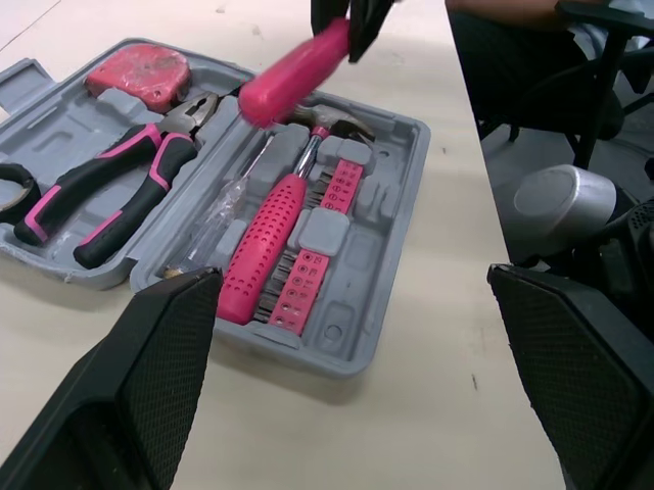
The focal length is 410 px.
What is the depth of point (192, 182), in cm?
22.9
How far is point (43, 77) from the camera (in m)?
0.258
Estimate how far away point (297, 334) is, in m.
0.181
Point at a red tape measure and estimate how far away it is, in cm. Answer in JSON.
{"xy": [138, 74], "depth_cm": 28.0}
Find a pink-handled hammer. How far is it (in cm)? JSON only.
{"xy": [271, 246], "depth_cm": 20.9}
